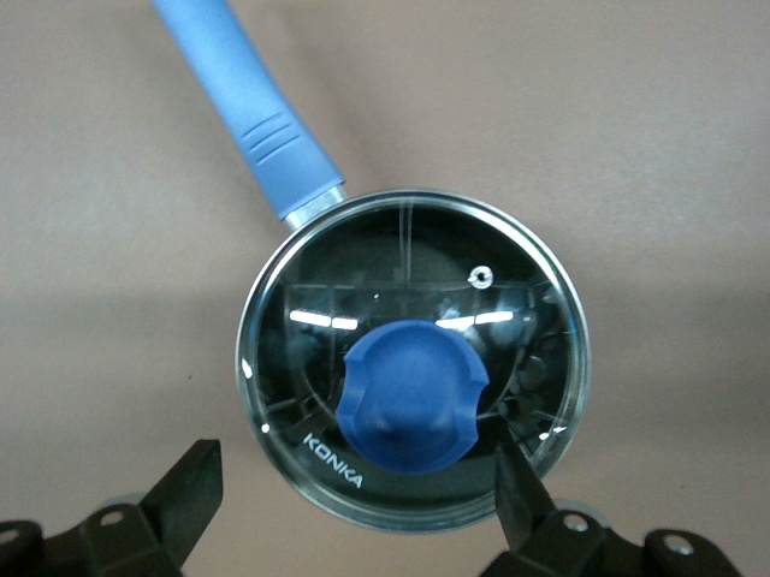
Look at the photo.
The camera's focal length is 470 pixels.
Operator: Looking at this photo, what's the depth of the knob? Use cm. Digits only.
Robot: 18.6
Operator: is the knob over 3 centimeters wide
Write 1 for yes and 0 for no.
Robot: 1
